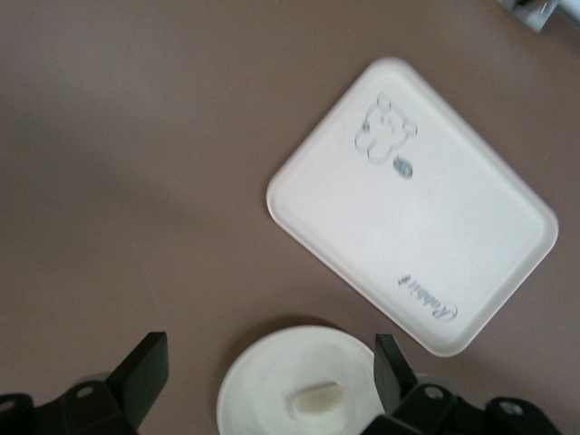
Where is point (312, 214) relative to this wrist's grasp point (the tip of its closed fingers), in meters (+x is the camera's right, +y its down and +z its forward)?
(0.031, -0.070, 0.219)

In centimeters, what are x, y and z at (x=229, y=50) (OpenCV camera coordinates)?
(-6.5, -17.6, 36.0)

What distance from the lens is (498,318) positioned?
42.6 cm

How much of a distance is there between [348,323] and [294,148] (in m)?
0.208

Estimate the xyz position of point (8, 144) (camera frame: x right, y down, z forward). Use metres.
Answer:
(-0.285, -0.077, 0.349)

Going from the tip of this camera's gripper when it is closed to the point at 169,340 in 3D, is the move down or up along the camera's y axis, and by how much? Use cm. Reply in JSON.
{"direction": "down", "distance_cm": 7.0}

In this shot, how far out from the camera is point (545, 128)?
1.328 ft

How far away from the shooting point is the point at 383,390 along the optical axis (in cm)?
13.5

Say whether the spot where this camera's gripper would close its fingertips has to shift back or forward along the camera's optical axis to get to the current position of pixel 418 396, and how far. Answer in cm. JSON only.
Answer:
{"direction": "back", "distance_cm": 6.1}

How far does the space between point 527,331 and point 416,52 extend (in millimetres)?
361

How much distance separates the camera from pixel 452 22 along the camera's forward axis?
0.380m

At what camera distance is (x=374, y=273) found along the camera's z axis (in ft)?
1.312

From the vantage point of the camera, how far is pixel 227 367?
0.399m

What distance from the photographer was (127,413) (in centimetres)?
11.5

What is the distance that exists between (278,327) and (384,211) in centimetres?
17.7

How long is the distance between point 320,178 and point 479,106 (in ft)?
0.658

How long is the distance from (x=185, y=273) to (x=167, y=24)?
0.257m

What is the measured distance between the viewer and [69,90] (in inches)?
13.73

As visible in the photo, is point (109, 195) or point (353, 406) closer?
point (109, 195)

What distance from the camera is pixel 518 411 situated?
0.307 ft

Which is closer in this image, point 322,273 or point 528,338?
point 322,273

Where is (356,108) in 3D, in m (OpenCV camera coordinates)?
(0.068, -0.121, 0.376)

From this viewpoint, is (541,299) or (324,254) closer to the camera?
(324,254)

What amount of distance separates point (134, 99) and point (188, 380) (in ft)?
1.017

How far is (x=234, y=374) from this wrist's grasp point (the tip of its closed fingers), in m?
0.243
